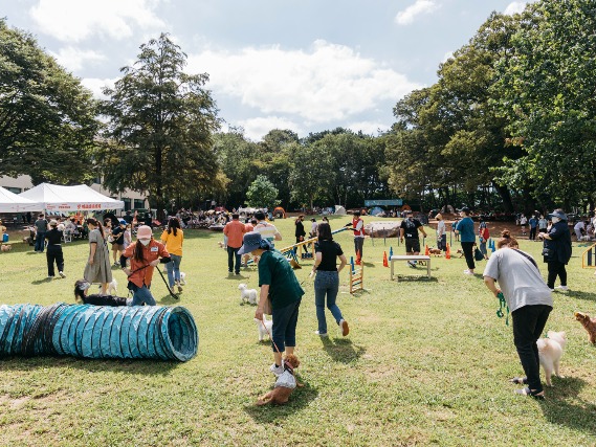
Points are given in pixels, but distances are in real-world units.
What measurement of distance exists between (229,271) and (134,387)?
7.81 m

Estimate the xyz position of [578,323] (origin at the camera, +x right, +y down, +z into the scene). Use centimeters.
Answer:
(482, 173, 688)

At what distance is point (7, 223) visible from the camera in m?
37.0

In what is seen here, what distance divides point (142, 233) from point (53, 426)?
3438mm

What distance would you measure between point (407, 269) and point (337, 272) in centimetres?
764

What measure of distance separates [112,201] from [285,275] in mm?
23084

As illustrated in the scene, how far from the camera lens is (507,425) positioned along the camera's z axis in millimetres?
3860

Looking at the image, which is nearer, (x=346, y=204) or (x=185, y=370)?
(x=185, y=370)

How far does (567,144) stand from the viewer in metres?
20.9

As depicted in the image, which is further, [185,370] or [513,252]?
[185,370]

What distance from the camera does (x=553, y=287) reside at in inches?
356

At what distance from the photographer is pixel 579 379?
478 cm

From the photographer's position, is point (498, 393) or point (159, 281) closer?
point (498, 393)

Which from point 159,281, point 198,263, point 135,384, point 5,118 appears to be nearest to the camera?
point 135,384

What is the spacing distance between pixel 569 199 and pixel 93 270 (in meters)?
37.9

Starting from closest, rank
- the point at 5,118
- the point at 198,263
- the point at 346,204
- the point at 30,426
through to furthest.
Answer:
1. the point at 30,426
2. the point at 198,263
3. the point at 5,118
4. the point at 346,204

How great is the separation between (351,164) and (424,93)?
22.6 metres

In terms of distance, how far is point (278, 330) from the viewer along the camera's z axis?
4759 mm

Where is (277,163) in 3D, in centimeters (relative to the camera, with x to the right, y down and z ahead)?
(-308, -883, 6059)

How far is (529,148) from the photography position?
21.8 metres

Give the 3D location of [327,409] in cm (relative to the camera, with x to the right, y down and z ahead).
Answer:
(31, 194, 425)

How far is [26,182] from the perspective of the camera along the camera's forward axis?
47.3m

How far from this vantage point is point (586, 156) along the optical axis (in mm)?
20004
